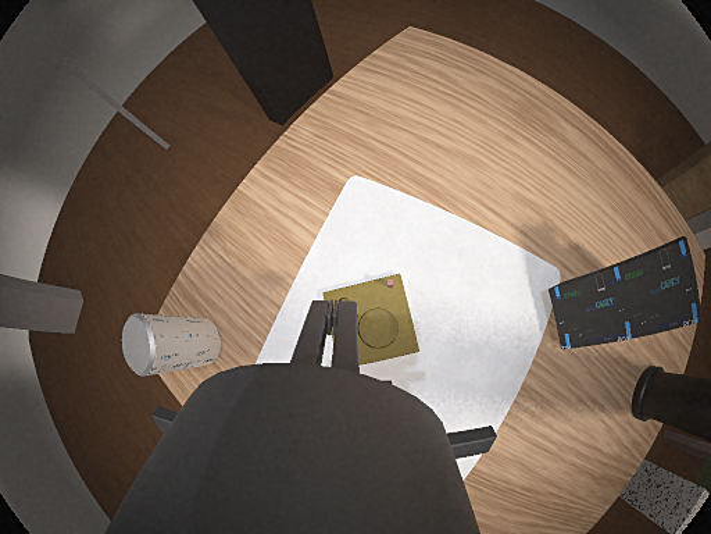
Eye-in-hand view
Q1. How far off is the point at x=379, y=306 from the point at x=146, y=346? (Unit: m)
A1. 0.25

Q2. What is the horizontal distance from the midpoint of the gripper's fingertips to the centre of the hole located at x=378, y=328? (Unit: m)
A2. 0.03

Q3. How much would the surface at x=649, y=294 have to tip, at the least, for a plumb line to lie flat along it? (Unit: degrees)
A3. 28

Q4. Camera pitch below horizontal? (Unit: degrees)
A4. 76

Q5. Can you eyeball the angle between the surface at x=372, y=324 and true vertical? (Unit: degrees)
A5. 90

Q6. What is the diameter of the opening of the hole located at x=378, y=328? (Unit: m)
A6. 0.04

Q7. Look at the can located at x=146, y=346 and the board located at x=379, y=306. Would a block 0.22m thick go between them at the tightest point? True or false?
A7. False

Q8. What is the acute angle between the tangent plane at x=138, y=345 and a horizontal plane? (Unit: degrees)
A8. 0

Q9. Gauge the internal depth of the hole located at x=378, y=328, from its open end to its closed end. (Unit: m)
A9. 0.01

